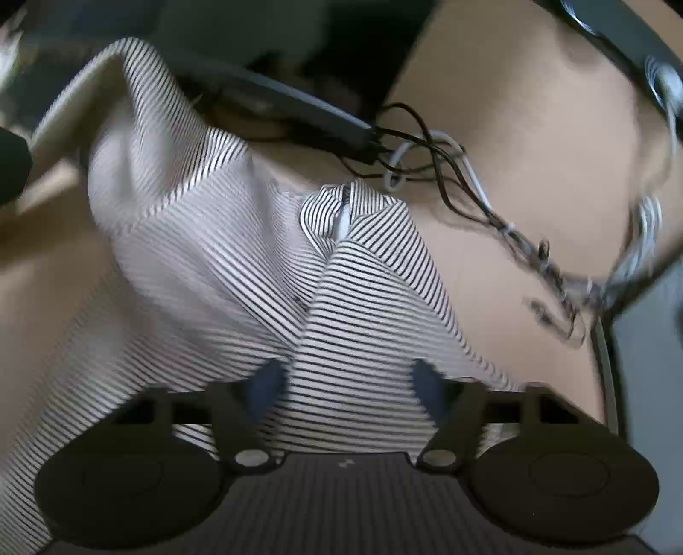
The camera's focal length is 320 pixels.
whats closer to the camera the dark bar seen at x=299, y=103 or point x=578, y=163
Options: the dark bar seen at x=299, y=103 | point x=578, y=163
the dark bar seen at x=299, y=103
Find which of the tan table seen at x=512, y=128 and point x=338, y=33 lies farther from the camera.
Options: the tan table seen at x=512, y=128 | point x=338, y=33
the tan table seen at x=512, y=128
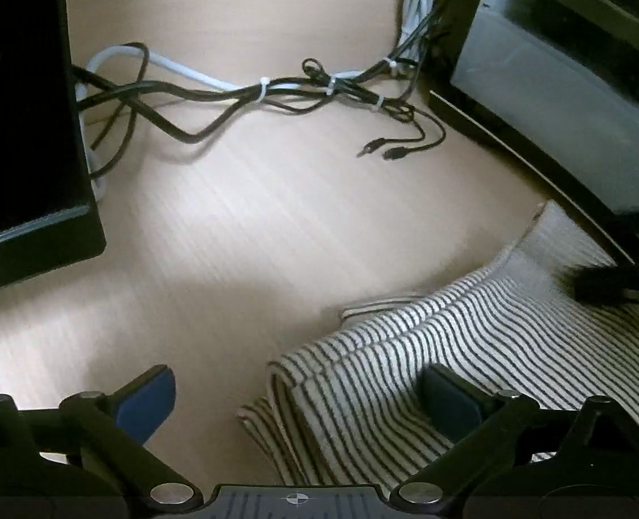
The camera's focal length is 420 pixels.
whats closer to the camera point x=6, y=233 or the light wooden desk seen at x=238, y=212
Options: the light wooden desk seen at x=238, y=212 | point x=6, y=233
point x=6, y=233
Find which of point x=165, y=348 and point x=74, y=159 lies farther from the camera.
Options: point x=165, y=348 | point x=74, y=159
point x=165, y=348
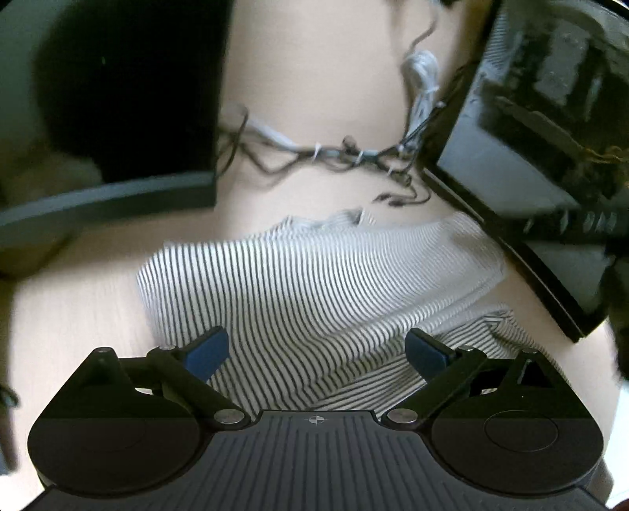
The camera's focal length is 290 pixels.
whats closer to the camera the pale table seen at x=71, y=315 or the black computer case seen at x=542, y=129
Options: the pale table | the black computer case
the pale table
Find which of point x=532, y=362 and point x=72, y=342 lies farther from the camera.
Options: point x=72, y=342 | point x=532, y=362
point x=72, y=342
